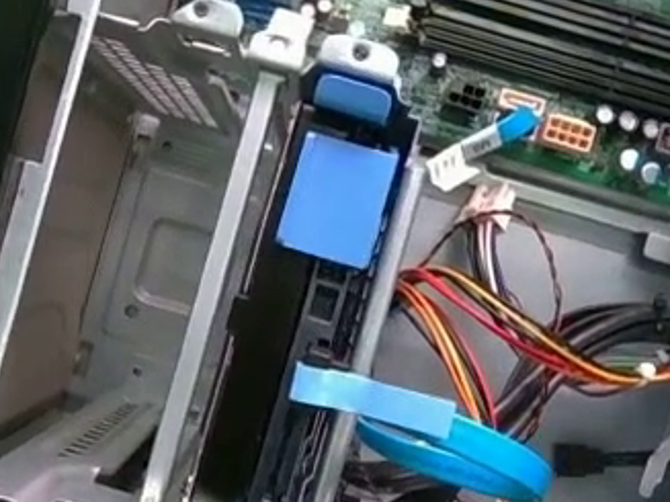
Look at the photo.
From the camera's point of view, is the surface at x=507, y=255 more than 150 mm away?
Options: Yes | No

Yes

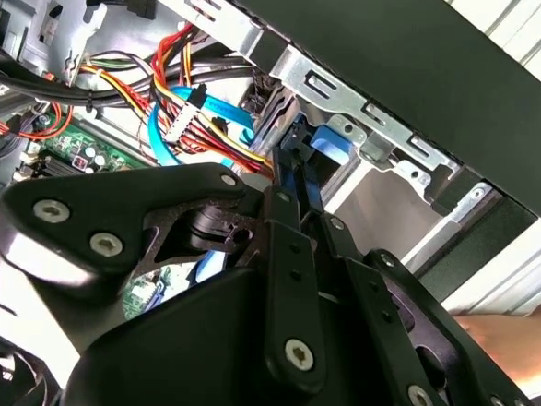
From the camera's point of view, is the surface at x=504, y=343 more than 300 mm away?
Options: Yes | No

Yes

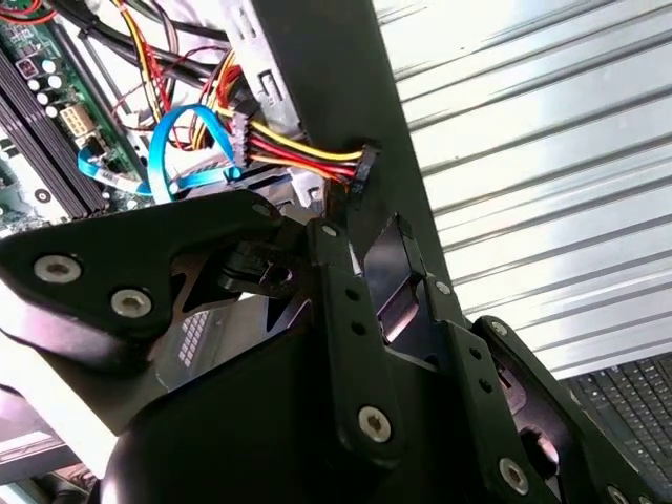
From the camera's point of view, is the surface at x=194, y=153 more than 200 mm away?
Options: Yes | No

Yes

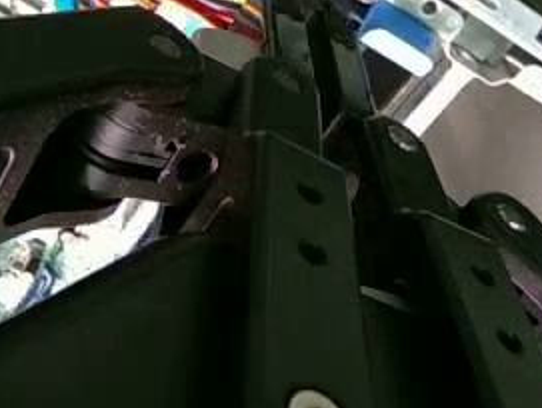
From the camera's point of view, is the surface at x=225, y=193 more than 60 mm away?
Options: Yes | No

Yes

